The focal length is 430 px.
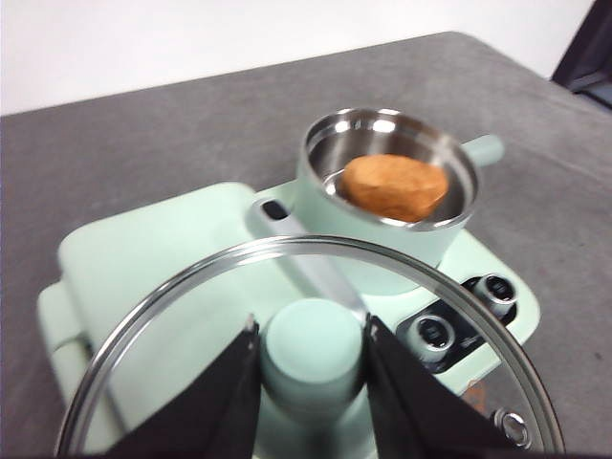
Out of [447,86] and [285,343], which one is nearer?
[285,343]

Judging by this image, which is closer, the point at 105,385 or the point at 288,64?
the point at 105,385

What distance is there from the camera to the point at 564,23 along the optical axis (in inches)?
50.94

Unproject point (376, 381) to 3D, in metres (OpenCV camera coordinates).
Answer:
(0.015, 0.036, 0.105)

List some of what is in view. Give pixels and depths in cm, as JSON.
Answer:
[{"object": "orange-brown potato", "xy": [395, 187], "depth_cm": 35.9}]

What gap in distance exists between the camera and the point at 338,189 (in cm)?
41.6

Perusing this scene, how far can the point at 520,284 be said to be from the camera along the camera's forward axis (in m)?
0.41

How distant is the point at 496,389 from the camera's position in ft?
1.30

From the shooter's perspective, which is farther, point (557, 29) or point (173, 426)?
point (557, 29)

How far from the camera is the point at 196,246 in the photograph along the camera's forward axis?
0.34 metres

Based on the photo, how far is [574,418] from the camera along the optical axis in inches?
15.29

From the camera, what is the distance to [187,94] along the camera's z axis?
646mm

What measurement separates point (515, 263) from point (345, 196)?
0.834 feet

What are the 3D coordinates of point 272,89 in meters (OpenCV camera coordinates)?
(-0.065, -0.225, 0.694)

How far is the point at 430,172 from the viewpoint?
372 millimetres

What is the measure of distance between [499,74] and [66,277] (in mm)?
849

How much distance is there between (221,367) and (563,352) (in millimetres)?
445

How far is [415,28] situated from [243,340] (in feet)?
3.13
